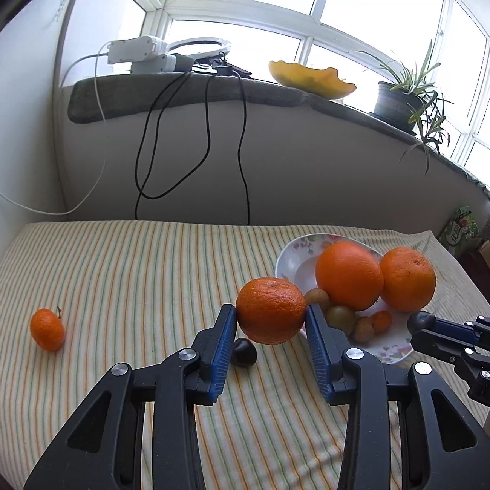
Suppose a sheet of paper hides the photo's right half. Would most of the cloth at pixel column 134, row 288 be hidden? no
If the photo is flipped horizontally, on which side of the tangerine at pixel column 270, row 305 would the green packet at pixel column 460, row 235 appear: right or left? left
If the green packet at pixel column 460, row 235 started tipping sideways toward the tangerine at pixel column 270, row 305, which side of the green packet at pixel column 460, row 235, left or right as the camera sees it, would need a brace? left
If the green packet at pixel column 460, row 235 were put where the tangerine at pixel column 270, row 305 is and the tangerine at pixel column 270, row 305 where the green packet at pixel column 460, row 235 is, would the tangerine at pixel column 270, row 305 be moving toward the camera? no
